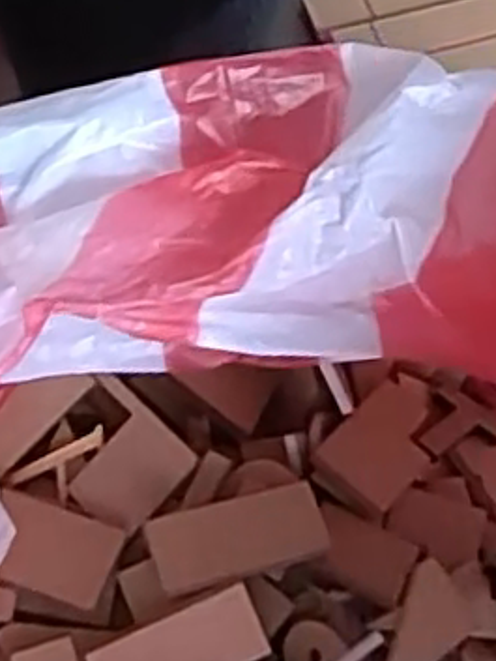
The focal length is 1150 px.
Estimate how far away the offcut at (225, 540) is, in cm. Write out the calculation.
Opposite edges: (153, 561), (322, 514)
Physical size ≈ 4.1 cm
Apparent size = √((322 − 153)² + (561 − 514)²) = 175 px
Distance from the camera = focal length × physical size / apparent size = 1150 × 4.1 / 175 = 26.9 cm
